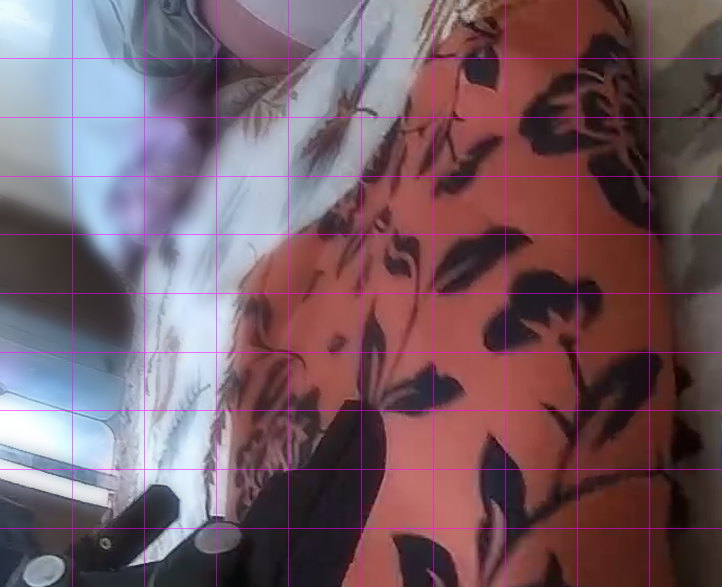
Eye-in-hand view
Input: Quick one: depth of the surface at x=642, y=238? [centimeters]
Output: 15.1 cm
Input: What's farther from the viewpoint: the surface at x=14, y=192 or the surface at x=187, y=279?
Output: the surface at x=14, y=192
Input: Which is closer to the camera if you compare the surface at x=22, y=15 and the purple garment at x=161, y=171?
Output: the purple garment at x=161, y=171
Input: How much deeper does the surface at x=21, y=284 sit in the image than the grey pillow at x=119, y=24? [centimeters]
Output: 56.7 cm
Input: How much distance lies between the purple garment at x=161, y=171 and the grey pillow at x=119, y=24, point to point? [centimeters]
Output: 20.0 cm
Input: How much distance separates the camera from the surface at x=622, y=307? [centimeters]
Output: 14.2 cm
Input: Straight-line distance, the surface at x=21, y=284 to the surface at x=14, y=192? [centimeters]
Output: 21.3 cm
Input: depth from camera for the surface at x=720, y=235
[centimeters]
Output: 15.0 cm
